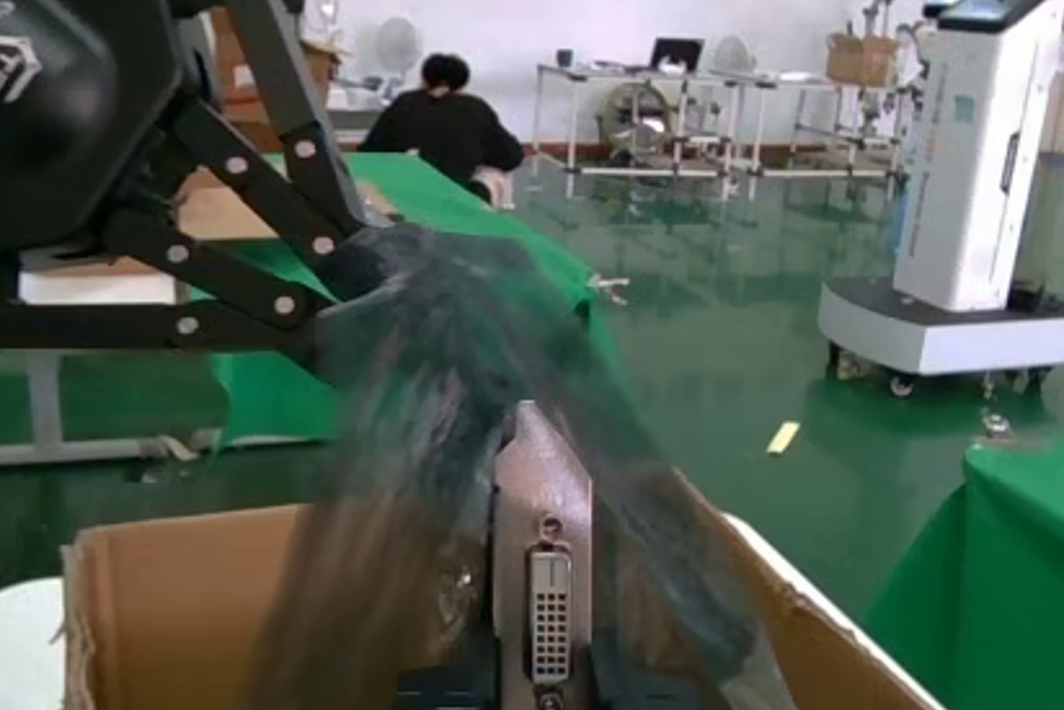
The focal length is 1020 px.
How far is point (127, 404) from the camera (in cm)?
275.6
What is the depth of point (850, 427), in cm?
276.7
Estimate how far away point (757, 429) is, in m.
2.716
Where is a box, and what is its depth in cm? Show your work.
Location: (861, 63)
Endpoints: (827, 60), (894, 60)
Size in the image = 894 - 827 = 67 px
Physical size ≈ 36.4 cm
Depth = focal length × physical size / size in the image = 1020 × 36.4 / 67 = 554.1 cm
